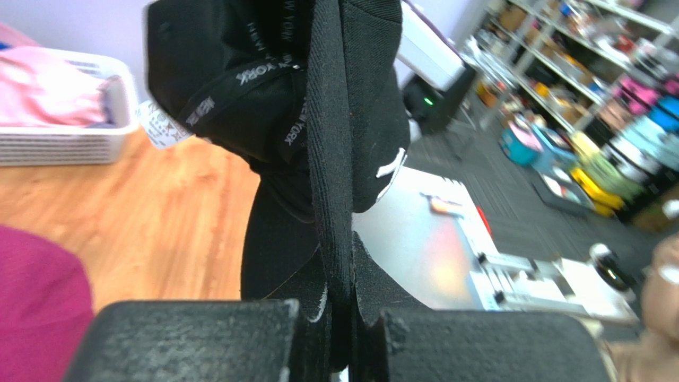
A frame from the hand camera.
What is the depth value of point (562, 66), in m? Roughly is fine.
4.32 meters
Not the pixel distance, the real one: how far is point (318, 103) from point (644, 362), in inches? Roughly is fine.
42 inches
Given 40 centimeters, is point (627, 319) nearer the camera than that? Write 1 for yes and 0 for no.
0
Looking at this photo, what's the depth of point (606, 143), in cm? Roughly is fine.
351 centimeters
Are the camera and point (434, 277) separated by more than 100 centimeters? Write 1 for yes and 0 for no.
0
